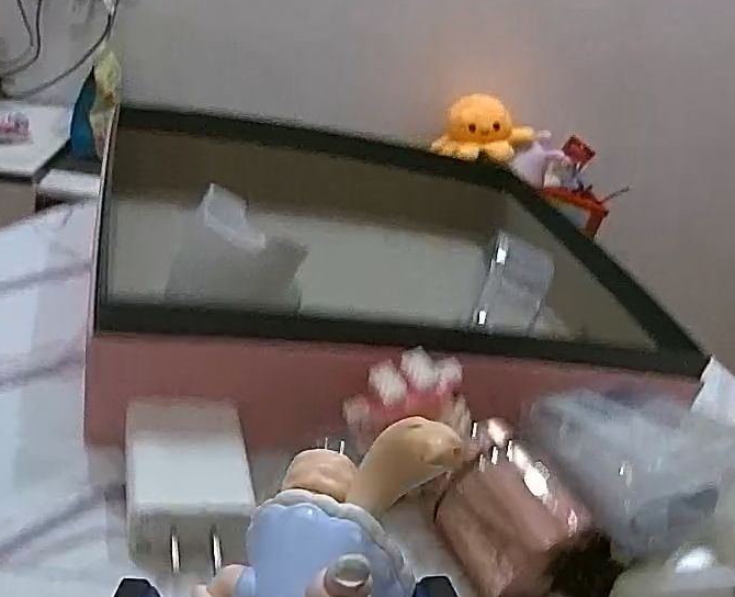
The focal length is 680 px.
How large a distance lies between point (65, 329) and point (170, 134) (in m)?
0.174

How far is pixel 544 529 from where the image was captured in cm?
20.1

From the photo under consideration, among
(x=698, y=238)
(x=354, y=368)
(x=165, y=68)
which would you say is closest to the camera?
(x=354, y=368)

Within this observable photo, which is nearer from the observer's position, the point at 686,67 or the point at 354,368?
the point at 354,368

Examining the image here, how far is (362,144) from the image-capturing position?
44.7cm

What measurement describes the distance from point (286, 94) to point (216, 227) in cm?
125.9

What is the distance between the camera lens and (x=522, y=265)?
12.92 inches

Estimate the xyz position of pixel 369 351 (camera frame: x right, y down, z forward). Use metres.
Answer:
(0.001, 0.018, 0.235)

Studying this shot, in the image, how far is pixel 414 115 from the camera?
1.496 metres

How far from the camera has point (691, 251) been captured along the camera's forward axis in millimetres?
1716

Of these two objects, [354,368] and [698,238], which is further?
[698,238]

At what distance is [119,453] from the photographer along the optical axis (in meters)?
0.218

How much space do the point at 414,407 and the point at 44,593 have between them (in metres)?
0.131

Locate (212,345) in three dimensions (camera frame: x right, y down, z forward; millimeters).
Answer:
(-50, 15, 216)

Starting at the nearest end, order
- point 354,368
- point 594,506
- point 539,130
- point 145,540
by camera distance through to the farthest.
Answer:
point 145,540, point 594,506, point 354,368, point 539,130

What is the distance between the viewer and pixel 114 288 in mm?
303

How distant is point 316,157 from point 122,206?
0.130 m

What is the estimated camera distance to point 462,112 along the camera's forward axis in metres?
1.369

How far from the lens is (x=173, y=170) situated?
0.409 meters

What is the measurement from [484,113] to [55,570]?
1.307 m

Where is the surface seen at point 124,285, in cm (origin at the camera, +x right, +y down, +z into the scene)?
(-11.4, -0.8, 30.7)

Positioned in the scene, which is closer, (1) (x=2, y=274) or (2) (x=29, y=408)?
(2) (x=29, y=408)

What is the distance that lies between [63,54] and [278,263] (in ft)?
4.400
